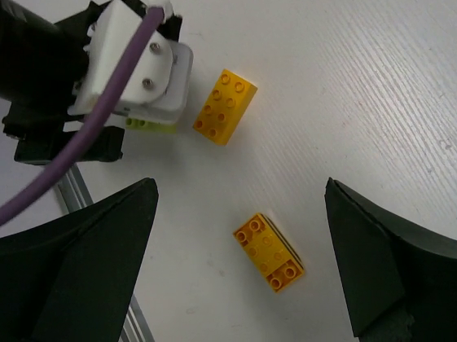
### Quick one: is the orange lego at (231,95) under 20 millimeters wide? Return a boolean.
false

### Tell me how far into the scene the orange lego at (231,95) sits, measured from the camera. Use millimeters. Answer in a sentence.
The depth of the orange lego at (231,95) is 290 millimeters.

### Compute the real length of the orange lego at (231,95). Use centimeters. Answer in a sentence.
Based on the photo, the length of the orange lego at (231,95) is estimated at 6.2 centimeters.

